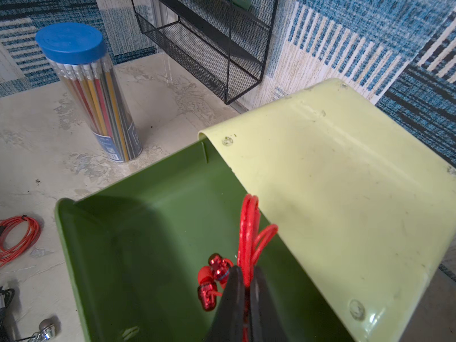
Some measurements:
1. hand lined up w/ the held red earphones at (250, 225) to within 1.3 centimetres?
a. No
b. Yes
a
